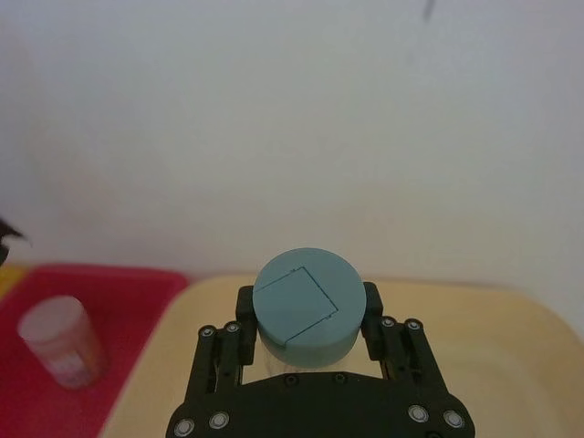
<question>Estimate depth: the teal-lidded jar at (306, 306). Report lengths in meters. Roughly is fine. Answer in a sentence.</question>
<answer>The distance from the camera to the teal-lidded jar at (306, 306) is 0.16 meters.</answer>
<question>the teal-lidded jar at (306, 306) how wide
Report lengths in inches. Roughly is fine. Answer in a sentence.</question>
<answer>A gripper closing on the teal-lidded jar at (306, 306) needs an opening of about 2 inches.</answer>
